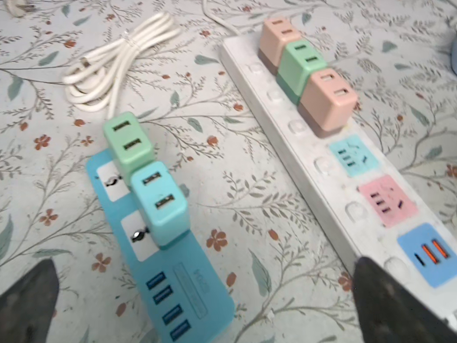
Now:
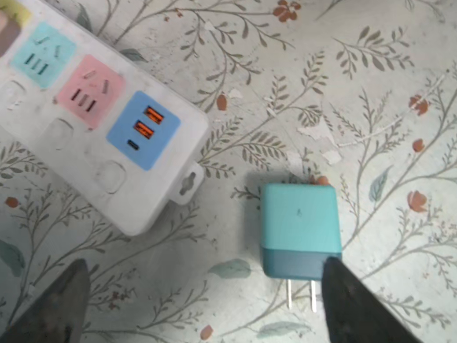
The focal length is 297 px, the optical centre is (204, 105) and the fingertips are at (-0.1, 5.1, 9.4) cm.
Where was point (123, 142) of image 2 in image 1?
[410, 252]
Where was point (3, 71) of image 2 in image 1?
[321, 148]
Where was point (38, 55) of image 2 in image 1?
[349, 153]
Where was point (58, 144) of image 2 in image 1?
[357, 219]
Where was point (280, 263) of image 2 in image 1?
out of view
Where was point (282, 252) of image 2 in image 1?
out of view
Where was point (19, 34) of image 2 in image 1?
[338, 133]
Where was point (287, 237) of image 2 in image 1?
out of view
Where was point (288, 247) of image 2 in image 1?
out of view
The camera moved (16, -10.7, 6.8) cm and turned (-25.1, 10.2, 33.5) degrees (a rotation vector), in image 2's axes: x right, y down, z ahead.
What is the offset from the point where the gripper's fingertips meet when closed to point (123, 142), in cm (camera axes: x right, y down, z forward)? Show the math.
Same point in image 1: (410, 252)
Lens distortion: small
Corrected for the turn = (410, 252) rotated by (25.1, -10.2, -33.5) degrees = (342, 8)
Shift in x = 342 - 123 = 219 px
Pixels from centre = 342 - 204 = 138 px
Depth = (focal length × move right - pixels from centre × move ahead) / shift = (297 × 16 - 138 × 6.8) / 219 = (4752 - 938.4) / 219 = 3813.6 / 219 = 17.4 cm
Right of the camera ≈ -4.8 cm
Down from the camera ≈ 2.0 cm
Offset = (right, down, depth) - fingertips = (-4.8, 2.0, 17.4) - (-0.1, 5.1, 9.4) = (-4.7, -3.1, 8.0) cm
Between the fingers? no
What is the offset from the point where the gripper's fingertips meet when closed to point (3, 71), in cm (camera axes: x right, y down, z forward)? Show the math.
Same point in image 1: (321, 148)
Lens distortion: small
Corrected for the turn = (321, 148) rotated by (25.1, -10.2, -33.5) degrees = (238, -37)
Shift in x = 238 - 3 = 235 px
Pixels from centre = 238 - 204 = 34 px
Depth = (focal length × move right - pixels from centre × move ahead) / shift = (297 × 16 - 34 × 6.8) / 235 = (4752 - 231.2) / 235 = 4520.8 / 235 = 19.2 cm
Right of the camera = (x - centre x) × depth / focal length = (3 - 204) × 19.2 / 297 = -13.0 cm
Down from the camera = (y - centre y) × depth / focal length = (71 - 105) × 19.2 / 297 = -2.2 cm
Offset = (right, down, depth) - fingertips = (-13.0, -2.2, 19.2) - (-0.1, 5.1, 9.4) = (-12.9, -7.3, 9.8) cm
Between the fingers? no
